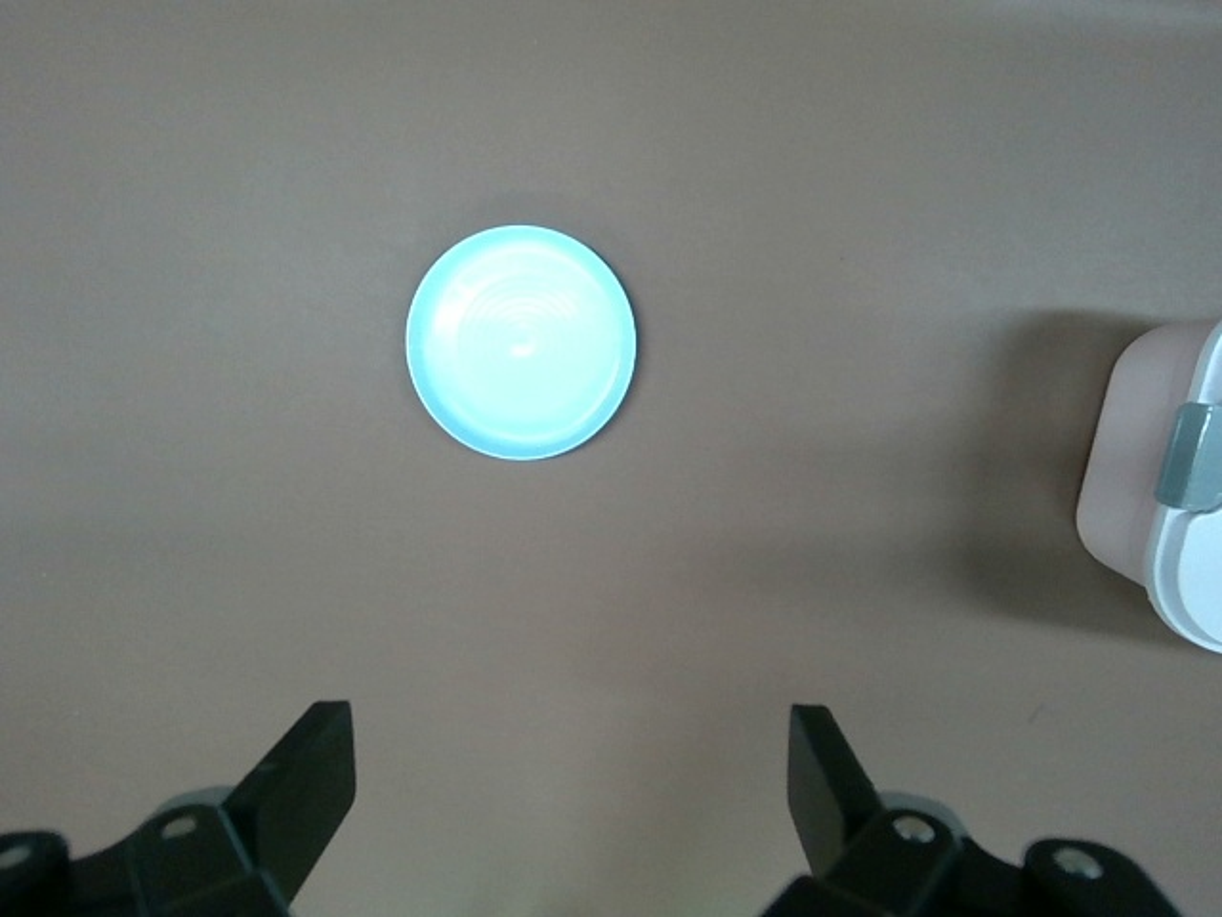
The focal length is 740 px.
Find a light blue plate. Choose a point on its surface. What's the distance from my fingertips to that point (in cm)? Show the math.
Where the fingertips would meet: at (570, 746), depth: about 16.4 cm
Light blue plate: at (520, 319), depth: about 59.4 cm
Ahead = object depth - fingertip depth = 59.4 - 16.4 = 43.0 cm
Right of the fingertips: about -6.7 cm
Down from the fingertips: about -18.0 cm
Total distance = sqrt(ahead^2 + right^2 + down^2) = sqrt(43.0^2 + (-6.7)^2 + (-18.0)^2) = 47.1 cm
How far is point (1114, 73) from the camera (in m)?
0.556
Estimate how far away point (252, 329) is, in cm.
61.5
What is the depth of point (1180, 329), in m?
0.513
